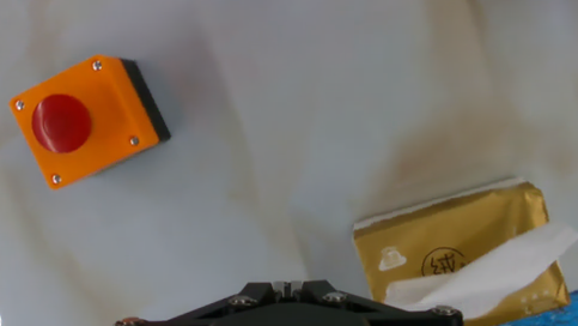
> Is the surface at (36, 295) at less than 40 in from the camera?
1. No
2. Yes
2
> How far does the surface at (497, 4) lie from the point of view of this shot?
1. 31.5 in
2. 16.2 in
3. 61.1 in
2
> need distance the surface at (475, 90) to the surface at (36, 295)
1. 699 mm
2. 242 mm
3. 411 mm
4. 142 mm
3
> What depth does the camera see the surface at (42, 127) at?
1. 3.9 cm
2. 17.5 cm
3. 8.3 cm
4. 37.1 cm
4
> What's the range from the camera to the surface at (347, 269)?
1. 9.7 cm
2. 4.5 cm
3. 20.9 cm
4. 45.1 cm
4
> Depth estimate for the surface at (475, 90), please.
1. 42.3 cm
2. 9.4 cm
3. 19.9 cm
1
